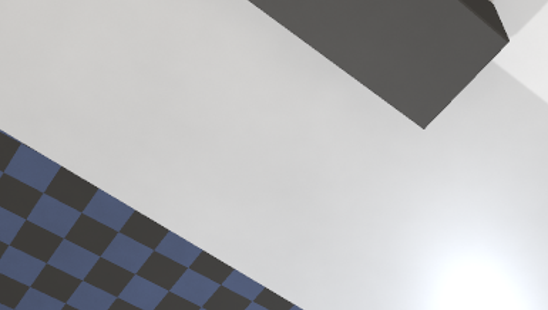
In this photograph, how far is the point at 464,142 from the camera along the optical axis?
0.397 meters

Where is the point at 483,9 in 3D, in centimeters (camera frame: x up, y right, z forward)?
(6.2, 8.8, 33.2)

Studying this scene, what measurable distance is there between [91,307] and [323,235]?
5.67 inches

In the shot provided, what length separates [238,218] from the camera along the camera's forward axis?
430 millimetres

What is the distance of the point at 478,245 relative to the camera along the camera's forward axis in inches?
16.93

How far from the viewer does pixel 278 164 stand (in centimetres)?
41.1

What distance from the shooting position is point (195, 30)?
37.6 centimetres

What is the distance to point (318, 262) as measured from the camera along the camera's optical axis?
0.443m

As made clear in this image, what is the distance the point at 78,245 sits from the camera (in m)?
0.448

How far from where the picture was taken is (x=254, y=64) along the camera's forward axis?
383 mm

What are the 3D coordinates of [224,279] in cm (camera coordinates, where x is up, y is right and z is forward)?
(-7.1, -2.8, 45.5)

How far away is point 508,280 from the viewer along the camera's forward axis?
442mm

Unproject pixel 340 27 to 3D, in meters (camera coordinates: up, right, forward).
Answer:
(0.051, 0.027, 0.325)
